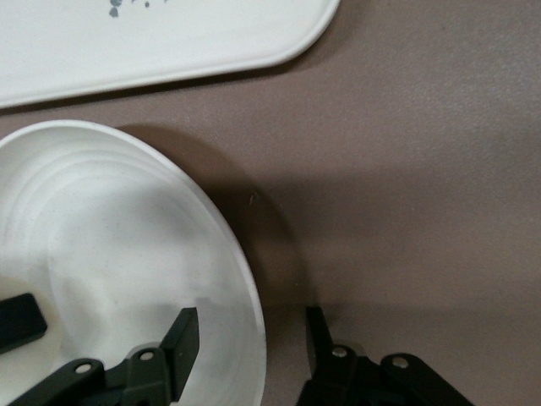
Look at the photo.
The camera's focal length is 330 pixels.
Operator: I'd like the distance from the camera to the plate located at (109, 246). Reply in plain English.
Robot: That's 18.9 cm.
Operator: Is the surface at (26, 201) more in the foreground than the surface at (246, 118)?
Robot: Nope.
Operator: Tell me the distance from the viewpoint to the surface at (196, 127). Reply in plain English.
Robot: Roughly 15.9 cm from the viewpoint.
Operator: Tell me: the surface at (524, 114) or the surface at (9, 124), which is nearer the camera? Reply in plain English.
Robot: The surface at (524, 114) is closer.
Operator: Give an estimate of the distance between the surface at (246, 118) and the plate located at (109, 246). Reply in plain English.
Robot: My estimate is 11.1 cm.
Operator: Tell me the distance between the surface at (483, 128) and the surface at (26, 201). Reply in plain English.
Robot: About 23.9 cm, straight-line.
